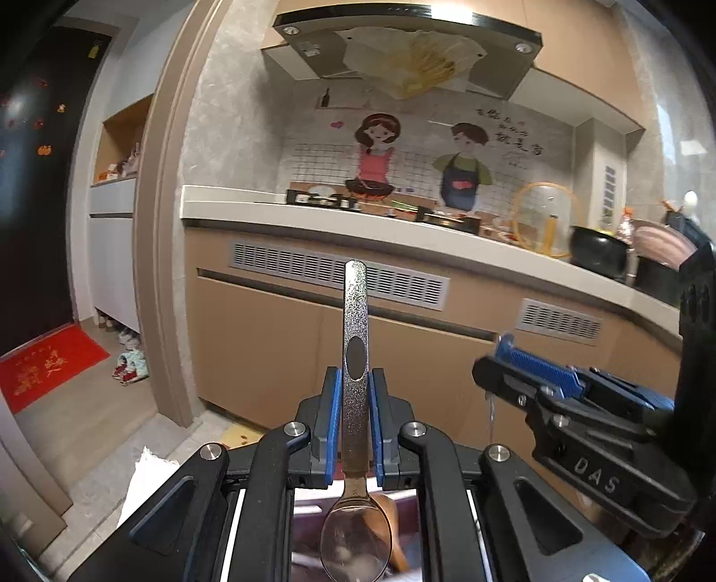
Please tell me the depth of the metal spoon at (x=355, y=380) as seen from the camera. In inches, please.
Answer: 4.7
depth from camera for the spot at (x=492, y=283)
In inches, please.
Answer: 23.1
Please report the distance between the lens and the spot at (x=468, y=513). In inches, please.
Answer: 1.8
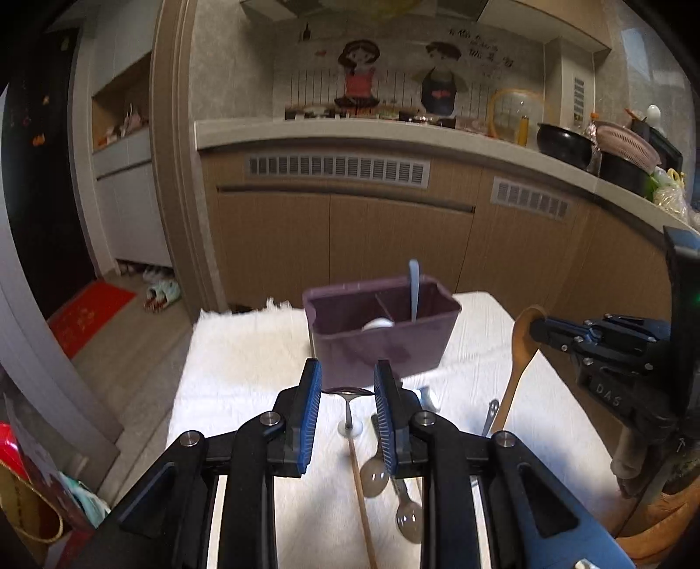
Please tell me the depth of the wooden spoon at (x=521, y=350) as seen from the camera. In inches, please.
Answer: 7.5
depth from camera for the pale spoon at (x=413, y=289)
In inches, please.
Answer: 14.3
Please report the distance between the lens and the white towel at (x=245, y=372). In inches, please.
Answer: 13.9
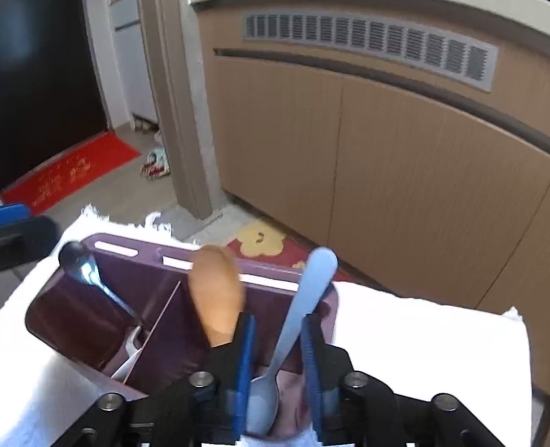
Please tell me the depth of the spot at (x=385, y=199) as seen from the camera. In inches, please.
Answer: 25.0
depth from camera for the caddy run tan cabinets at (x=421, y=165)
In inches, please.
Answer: 20.8
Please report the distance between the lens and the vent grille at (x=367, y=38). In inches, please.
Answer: 18.4
